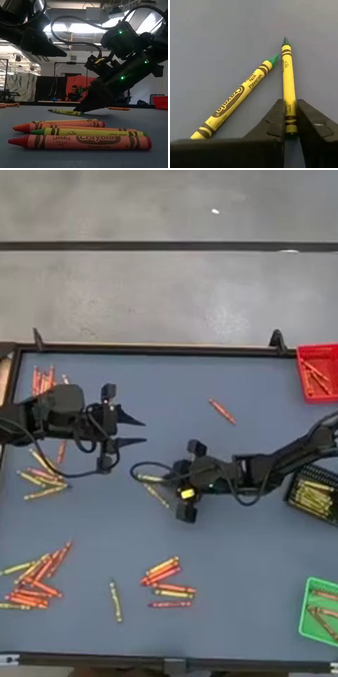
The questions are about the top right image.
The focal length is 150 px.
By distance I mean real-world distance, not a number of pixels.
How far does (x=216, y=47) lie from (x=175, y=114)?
0.202 feet

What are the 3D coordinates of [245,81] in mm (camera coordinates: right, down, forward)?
(-6, -1, 110)

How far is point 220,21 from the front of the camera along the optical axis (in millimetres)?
155

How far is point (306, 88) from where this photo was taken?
11.1 cm

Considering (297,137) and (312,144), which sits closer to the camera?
(312,144)

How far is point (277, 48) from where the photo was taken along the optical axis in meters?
0.133

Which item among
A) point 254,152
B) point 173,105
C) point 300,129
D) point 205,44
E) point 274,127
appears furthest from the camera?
point 205,44

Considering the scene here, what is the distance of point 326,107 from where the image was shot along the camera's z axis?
102mm

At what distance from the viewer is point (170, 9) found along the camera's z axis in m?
0.167

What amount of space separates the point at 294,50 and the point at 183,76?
0.302ft

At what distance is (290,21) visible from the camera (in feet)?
0.502

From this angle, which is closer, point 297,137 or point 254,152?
point 254,152

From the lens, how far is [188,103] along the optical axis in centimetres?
11.0

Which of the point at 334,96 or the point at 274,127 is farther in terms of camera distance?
the point at 334,96

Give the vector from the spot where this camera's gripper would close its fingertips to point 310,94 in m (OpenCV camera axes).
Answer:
(0.016, -0.010, 0.002)

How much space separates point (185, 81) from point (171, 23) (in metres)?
0.072

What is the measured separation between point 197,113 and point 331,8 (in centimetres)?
17.4

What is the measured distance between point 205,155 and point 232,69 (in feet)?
0.297

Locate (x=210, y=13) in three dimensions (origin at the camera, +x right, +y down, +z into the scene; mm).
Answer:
(-43, -72, 162)

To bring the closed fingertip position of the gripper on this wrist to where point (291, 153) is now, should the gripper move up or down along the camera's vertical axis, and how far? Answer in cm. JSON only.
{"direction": "down", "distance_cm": 2.3}

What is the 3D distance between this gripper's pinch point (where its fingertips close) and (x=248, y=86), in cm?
3.4

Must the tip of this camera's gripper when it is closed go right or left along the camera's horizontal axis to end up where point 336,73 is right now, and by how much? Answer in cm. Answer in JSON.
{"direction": "right", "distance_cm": 4.2}

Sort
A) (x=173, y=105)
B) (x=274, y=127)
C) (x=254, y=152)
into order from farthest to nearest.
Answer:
(x=173, y=105) > (x=274, y=127) > (x=254, y=152)

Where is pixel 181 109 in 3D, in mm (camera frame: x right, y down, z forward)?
(-47, 17, 108)

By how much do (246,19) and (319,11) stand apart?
0.082m

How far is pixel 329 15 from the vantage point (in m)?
0.157

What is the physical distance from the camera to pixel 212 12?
0.536 ft
